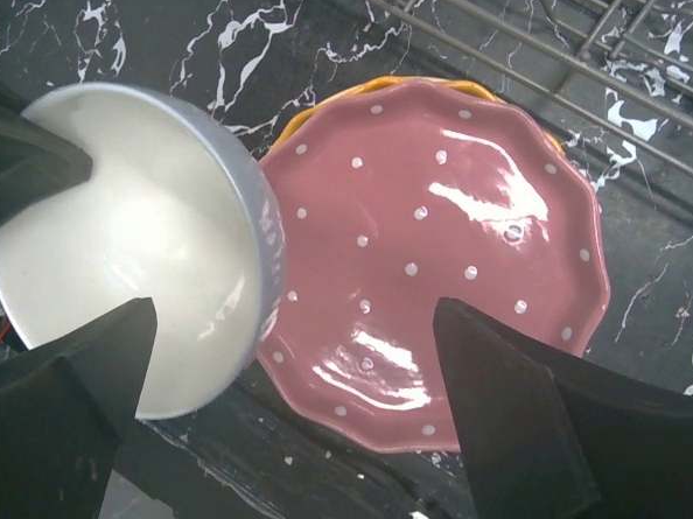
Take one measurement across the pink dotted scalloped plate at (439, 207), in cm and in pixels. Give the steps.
Actual span ~ 19.1 cm
Opposite edges: (432, 449), (436, 85)
Apparent span = sqrt((436 - 432)**2 + (449 - 85)**2) = 364 px
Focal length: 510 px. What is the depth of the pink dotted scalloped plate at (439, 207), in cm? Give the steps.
Depth = focal length * actual span / apparent span = 510 * 19.1 / 364 = 26.8 cm
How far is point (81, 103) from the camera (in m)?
0.17
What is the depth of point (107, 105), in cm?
17.0
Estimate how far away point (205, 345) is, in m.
0.20
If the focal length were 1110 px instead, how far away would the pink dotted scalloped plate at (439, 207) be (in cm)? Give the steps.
Depth = focal length * actual span / apparent span = 1110 * 19.1 / 364 = 58.2 cm
